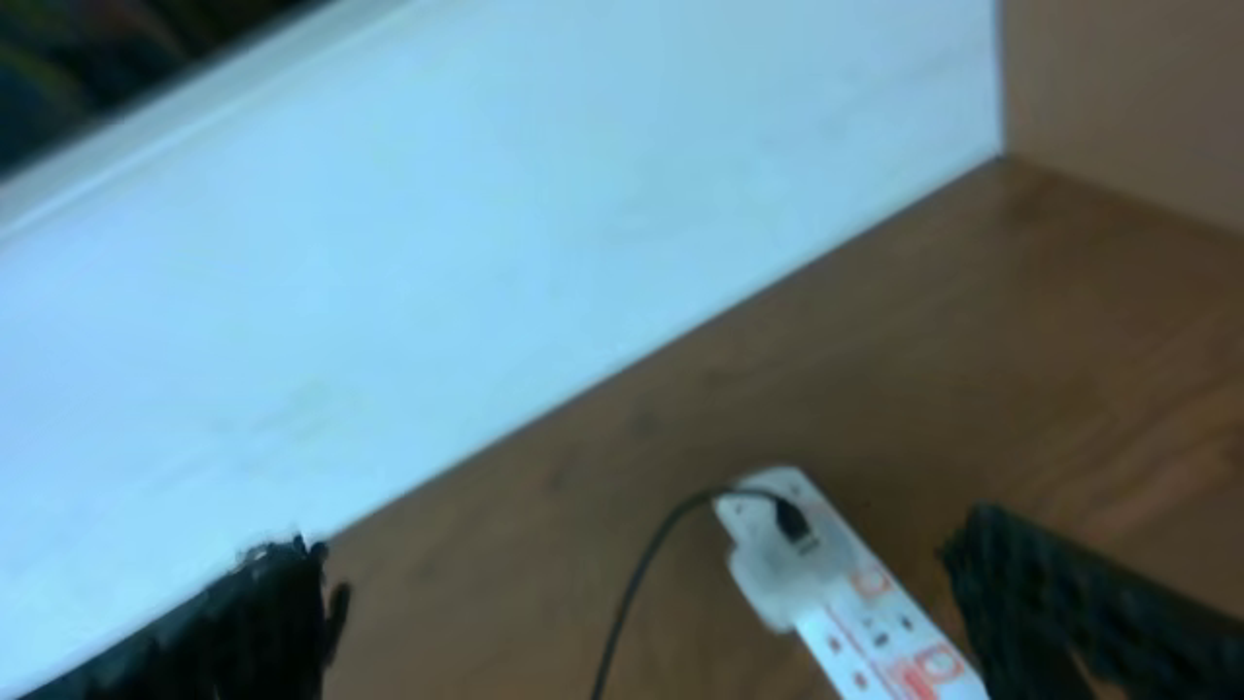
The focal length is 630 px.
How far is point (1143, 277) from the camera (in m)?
0.479
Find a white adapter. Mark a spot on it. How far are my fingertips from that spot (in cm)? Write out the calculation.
Where the fingertips would meet: at (615, 579), depth ≈ 9.5 cm
White adapter: at (823, 592), depth ≈ 36.2 cm
Forward = object depth - fingertip depth = 36.2 - 9.5 = 26.7 cm
Right of the fingertips ≈ 12.0 cm
Down from the fingertips ≈ 10.6 cm
Total distance = √(forward² + right² + down²) = √(26.7² + 12.0² + 10.6²) = 31.1 cm
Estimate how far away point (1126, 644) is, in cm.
6.2
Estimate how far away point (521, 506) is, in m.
0.555
